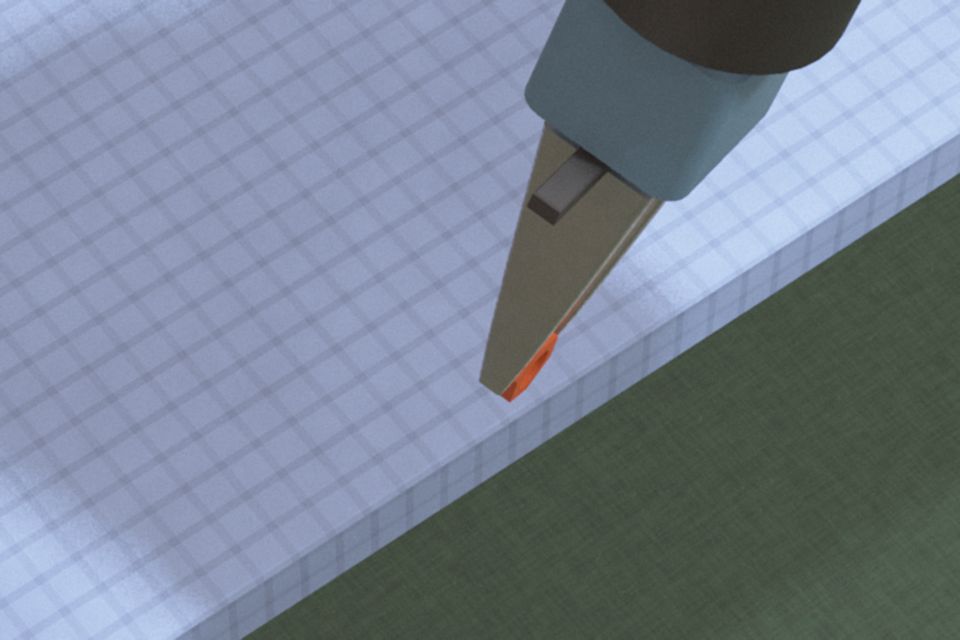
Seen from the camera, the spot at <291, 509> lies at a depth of 1.21 m.
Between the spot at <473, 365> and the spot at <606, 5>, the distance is 0.32 m.
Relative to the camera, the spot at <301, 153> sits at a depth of 1.28 m.
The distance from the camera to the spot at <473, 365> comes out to 1.23 m.
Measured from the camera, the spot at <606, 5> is 0.93 m away.
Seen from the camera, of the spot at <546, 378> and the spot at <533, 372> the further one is the spot at <546, 378>.
